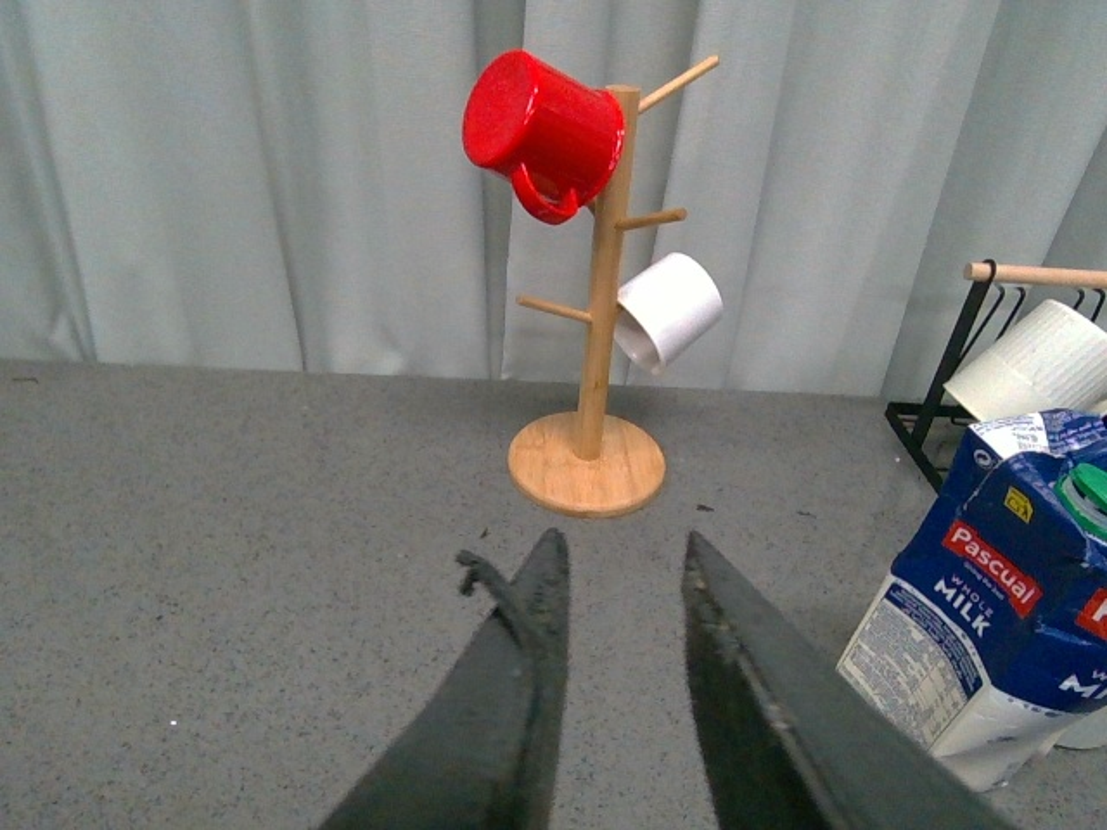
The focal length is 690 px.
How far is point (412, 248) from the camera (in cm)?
62.3
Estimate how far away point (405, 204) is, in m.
0.600
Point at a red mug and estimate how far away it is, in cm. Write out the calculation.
Pixel: (540, 128)
Edges: (467, 104), (611, 173)
Apparent size = sqrt((611 - 467)^2 + (173 - 104)^2) = 160 px
Actual size ≈ 9.3 cm
Depth = focal length * actual size / apparent size = 690 * 9.3 / 160 = 40.1 cm
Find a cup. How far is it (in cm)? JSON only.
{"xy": [670, 303], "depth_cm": 49.8}
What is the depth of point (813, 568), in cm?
50.2
